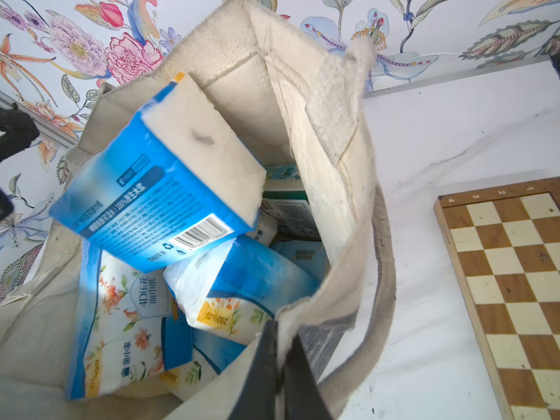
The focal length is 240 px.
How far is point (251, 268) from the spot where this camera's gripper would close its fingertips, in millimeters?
76

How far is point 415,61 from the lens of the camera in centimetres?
41.8

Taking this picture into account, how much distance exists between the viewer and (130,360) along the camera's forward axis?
18.1cm

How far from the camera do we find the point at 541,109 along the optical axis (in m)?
0.324

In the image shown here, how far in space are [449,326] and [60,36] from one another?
2.618 ft

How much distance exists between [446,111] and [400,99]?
0.247 ft

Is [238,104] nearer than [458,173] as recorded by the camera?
Yes

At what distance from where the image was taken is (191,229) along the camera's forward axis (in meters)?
0.156

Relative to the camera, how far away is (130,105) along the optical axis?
196 mm

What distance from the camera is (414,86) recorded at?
1.375 ft

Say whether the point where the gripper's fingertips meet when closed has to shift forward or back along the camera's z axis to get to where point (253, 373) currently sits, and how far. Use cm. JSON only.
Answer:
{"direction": "back", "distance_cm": 2.8}

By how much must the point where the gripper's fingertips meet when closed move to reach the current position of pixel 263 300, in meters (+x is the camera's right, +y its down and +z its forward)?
(-0.012, 0.014, 0.077)

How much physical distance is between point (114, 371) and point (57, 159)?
0.852 m

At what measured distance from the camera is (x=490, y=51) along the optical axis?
38.7 centimetres

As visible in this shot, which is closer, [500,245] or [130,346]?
[130,346]

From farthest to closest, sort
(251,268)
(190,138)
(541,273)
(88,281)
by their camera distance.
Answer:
(541,273) > (88,281) > (251,268) > (190,138)

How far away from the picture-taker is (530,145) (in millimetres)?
313

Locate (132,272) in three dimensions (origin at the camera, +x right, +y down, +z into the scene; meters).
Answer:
(-0.123, 0.048, 0.197)

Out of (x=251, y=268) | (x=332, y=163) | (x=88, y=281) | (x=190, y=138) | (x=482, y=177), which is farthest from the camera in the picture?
(x=482, y=177)

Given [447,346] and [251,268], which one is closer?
[251,268]

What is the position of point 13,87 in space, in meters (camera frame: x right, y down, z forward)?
(-0.688, -0.293, 0.587)

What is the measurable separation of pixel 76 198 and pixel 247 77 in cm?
13.8

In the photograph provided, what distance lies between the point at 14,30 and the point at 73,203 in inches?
23.42

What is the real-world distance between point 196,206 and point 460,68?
51.8 cm

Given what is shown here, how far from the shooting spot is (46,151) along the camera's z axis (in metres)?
0.709

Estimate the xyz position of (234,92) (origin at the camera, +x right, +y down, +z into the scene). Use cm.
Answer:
(-3.4, -8.1, 17.0)

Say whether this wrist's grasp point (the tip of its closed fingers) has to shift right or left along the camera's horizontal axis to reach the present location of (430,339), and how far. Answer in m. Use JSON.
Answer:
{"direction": "right", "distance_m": 0.173}
